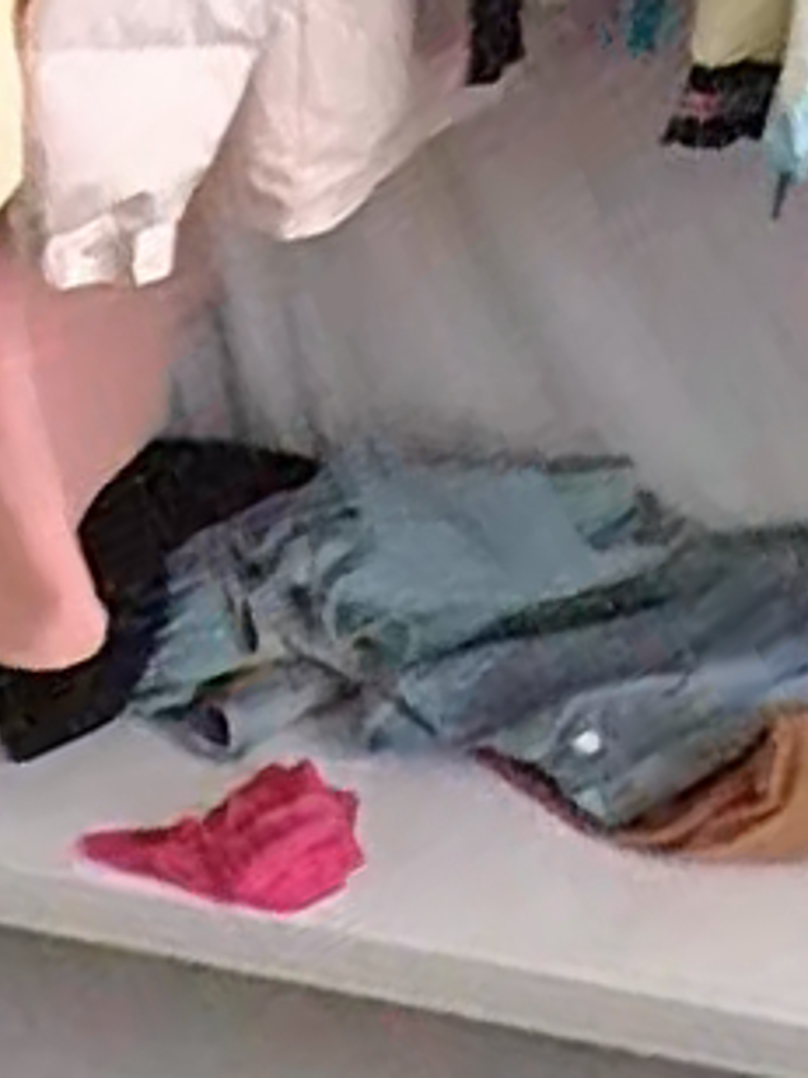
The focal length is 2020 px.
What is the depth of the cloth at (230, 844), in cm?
144.8
